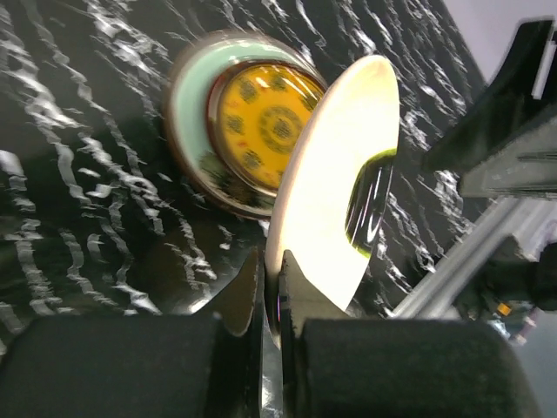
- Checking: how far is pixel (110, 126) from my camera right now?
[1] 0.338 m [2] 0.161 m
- [1] 0.338 m
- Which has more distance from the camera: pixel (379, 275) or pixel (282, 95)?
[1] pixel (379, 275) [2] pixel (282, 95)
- [1] pixel (379, 275)
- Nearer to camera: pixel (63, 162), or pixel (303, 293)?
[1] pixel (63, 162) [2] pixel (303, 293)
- [2] pixel (303, 293)
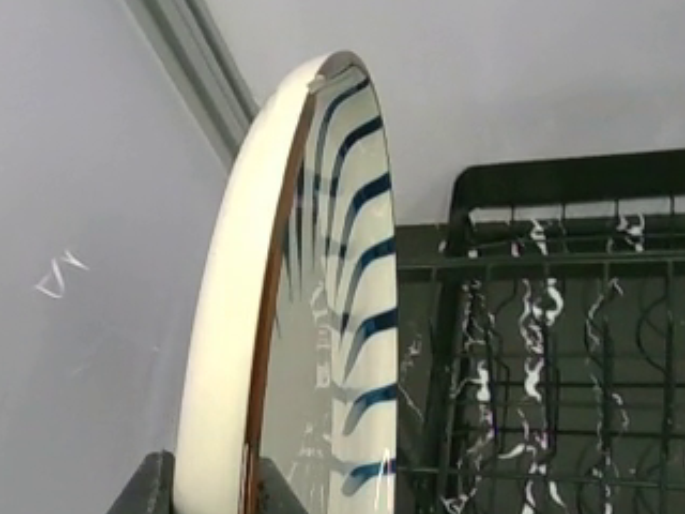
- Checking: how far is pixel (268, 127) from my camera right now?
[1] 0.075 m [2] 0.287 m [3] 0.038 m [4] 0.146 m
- [4] 0.146 m
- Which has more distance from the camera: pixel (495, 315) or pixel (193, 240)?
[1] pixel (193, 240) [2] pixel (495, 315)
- [2] pixel (495, 315)
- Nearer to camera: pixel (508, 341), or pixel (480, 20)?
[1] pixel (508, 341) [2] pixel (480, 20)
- [2] pixel (480, 20)
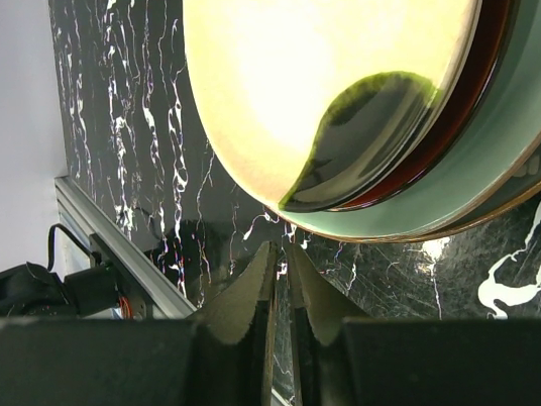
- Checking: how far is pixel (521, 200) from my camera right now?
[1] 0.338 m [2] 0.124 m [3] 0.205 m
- [2] 0.124 m
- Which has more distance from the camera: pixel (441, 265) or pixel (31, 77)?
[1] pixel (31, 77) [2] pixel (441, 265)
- [1] pixel (31, 77)
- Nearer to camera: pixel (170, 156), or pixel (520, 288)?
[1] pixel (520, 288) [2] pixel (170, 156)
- [1] pixel (520, 288)
